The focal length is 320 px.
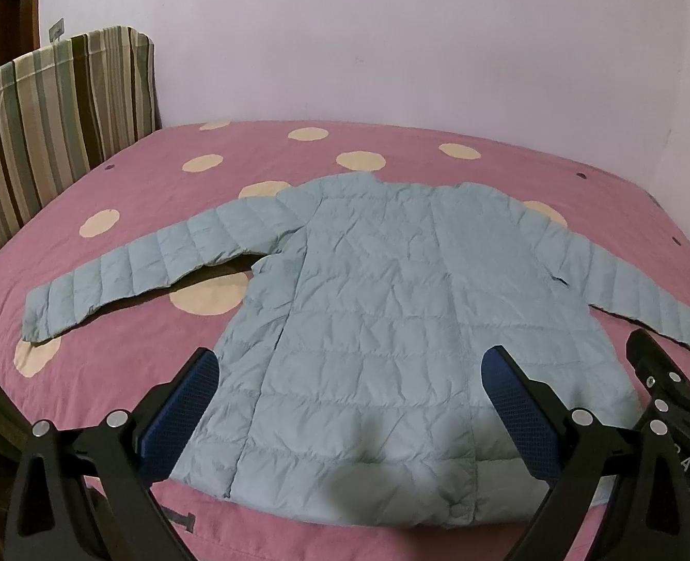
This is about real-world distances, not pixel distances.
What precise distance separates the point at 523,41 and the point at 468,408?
0.961 metres

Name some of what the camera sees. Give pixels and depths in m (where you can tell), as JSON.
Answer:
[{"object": "striped headboard", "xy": [30, 134]}, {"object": "light blue quilted jacket", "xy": [377, 300], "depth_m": 0.364}, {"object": "pink bed cover", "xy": [402, 155], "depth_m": 0.744}]

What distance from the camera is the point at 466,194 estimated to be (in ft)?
1.865

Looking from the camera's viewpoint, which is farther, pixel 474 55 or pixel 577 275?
pixel 474 55

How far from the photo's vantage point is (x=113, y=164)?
2.599 feet

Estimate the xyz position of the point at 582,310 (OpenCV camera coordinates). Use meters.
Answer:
(0.331, 0.046, 0.357)

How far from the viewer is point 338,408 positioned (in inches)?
10.35

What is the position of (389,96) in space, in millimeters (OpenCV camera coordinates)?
(136, -555, 850)

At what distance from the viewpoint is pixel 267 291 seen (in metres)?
0.371

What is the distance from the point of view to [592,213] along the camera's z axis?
59.5cm

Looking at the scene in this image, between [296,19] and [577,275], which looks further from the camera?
[296,19]

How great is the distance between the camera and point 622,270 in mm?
427

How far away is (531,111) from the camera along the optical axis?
2.470 ft

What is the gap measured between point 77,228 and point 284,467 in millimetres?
682

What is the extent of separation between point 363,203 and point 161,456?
49.7cm

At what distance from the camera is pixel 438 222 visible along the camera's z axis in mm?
494

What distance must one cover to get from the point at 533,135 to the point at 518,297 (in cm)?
72.5
